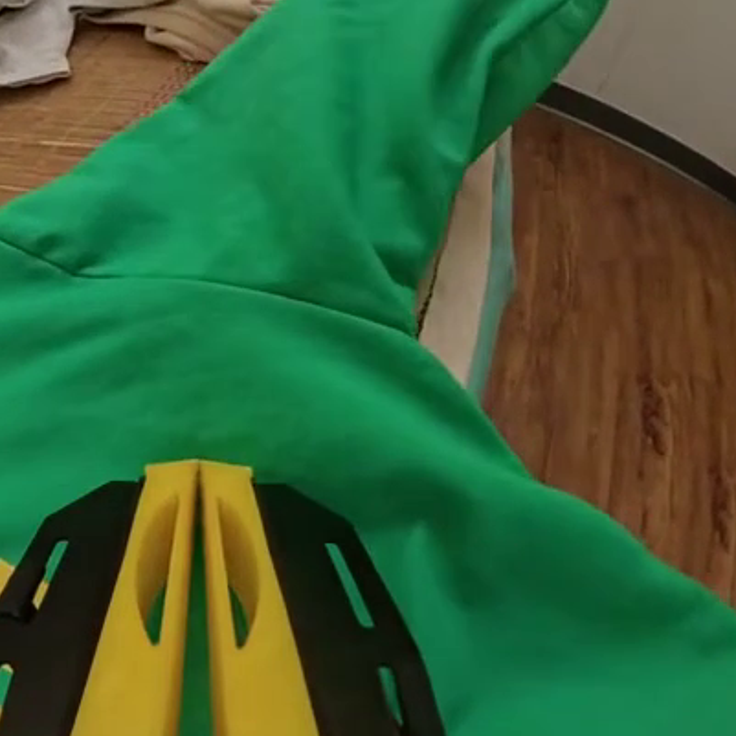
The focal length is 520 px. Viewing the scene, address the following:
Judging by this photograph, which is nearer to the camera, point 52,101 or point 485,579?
point 485,579

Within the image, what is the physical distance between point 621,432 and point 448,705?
2.916ft

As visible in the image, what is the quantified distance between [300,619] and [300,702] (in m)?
0.01

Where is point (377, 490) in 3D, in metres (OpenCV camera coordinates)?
(0.004, 0.039, 0.167)

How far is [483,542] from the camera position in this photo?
166mm

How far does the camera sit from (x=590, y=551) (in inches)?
6.53

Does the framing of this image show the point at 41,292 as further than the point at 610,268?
No

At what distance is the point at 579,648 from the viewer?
0.530 ft

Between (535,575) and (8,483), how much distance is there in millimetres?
186

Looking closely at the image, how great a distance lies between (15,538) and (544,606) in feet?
0.60

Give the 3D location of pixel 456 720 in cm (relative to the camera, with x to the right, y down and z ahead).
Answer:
(3.5, 10.8, 14.2)

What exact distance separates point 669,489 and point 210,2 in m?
0.99

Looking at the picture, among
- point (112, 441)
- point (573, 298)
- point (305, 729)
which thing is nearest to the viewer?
point (305, 729)

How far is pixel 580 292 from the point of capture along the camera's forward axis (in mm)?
1054

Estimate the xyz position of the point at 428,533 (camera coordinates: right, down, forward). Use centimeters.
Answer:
(2.2, 5.3, 16.8)

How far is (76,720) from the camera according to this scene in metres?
0.05

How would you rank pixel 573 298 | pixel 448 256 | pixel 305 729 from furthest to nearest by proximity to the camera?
pixel 573 298 → pixel 448 256 → pixel 305 729

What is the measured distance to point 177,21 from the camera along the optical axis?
0.32 metres

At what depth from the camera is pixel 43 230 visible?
0.614 feet

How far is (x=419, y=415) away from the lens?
18.3cm

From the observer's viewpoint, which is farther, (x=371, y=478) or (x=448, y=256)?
(x=448, y=256)

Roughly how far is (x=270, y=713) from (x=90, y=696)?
0.086 ft

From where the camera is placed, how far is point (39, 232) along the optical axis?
0.19 m
